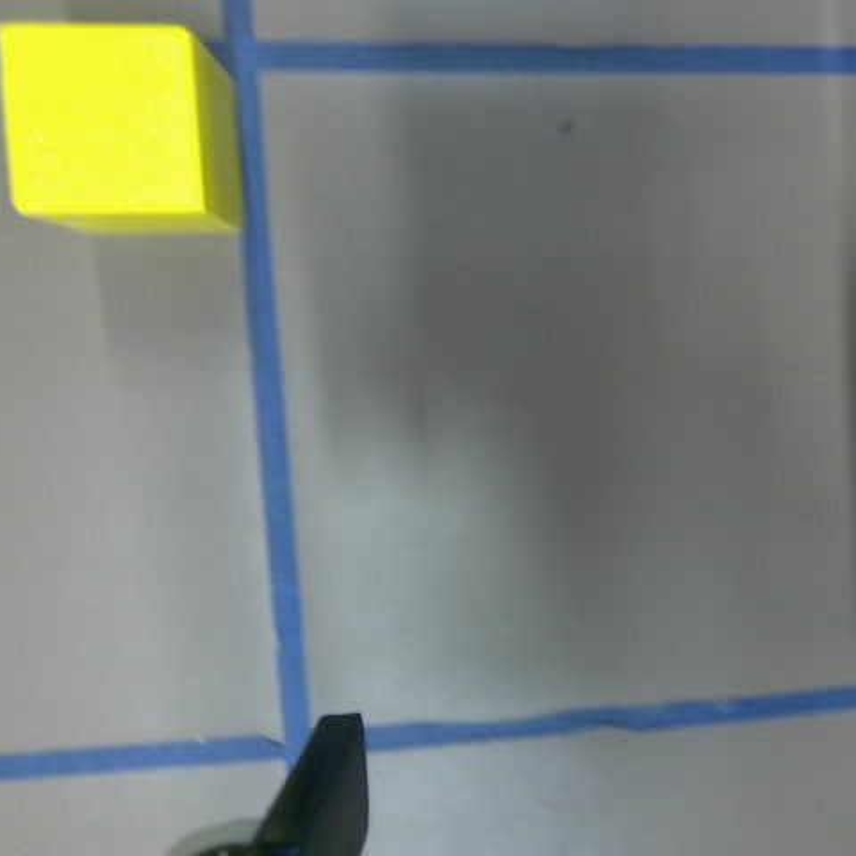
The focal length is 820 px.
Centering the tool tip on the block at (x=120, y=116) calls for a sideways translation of 0.131 metres to the left.
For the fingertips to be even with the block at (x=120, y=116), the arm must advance 0.083 metres.
